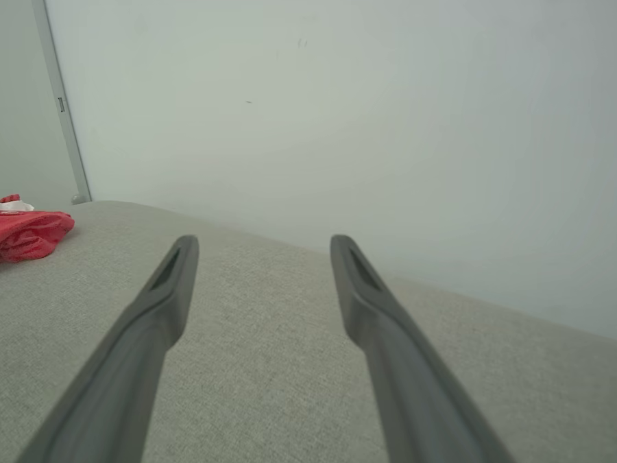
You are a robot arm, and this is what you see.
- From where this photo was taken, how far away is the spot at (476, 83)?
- approximately 44.2 centimetres
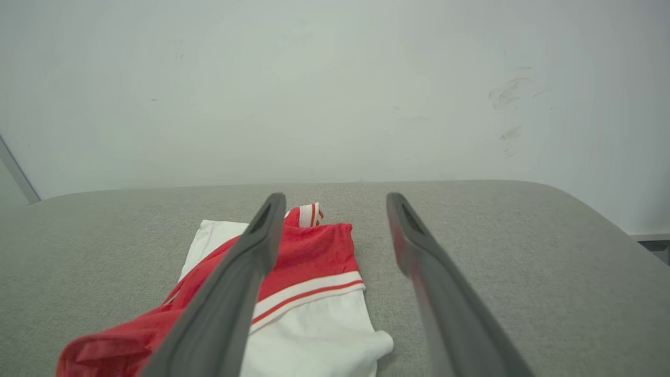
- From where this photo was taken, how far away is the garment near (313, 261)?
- approximately 24.0 centimetres
